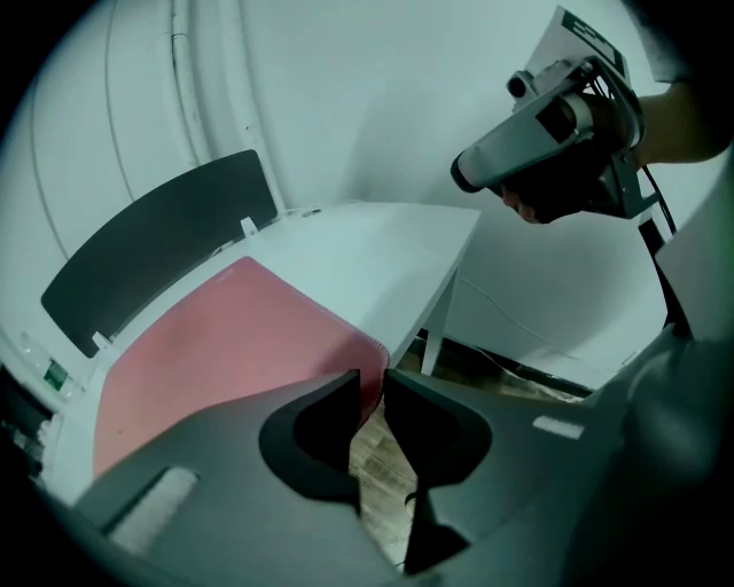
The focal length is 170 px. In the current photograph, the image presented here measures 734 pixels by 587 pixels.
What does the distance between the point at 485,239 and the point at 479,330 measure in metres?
0.363

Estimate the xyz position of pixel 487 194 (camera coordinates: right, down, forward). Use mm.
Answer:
(285, -231, 336)

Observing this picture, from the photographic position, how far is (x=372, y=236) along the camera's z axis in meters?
0.299

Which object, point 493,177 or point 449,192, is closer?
point 493,177

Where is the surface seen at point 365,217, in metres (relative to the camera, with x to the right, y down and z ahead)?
(-0.009, -0.175, 0.394)

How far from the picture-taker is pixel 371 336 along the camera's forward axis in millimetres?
143

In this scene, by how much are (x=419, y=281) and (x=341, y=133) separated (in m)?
0.551

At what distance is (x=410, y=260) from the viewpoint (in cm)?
22.2

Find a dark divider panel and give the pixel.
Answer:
(150, 247)

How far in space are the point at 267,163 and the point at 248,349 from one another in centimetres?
61.1

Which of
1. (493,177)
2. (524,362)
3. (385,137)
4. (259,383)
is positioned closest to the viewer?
(493,177)

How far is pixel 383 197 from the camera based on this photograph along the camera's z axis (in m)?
0.494

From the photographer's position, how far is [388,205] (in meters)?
0.446

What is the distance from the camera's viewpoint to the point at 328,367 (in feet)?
0.434

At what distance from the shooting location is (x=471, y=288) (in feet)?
1.682

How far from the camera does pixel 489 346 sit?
60.4 cm

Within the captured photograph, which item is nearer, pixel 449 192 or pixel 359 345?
pixel 359 345

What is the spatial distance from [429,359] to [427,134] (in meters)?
0.759

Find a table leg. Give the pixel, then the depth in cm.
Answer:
(437,334), 55.6 cm
